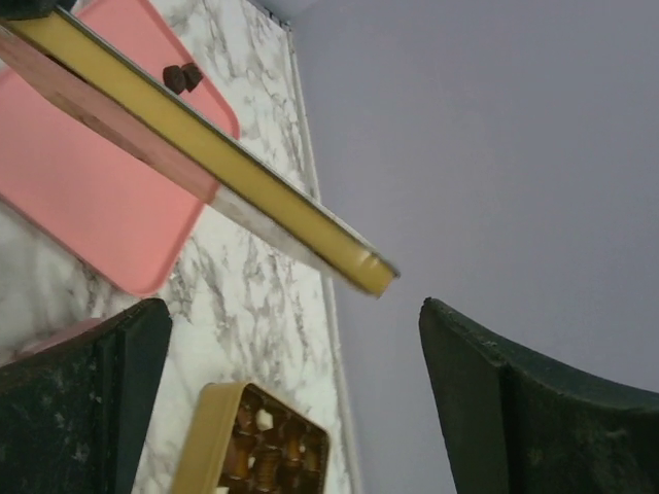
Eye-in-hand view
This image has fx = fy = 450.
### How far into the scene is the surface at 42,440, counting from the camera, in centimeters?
8 cm.

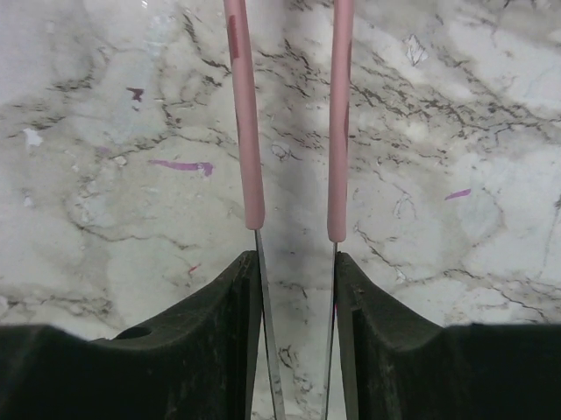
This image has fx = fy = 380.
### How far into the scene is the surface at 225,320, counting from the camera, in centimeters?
9 cm.

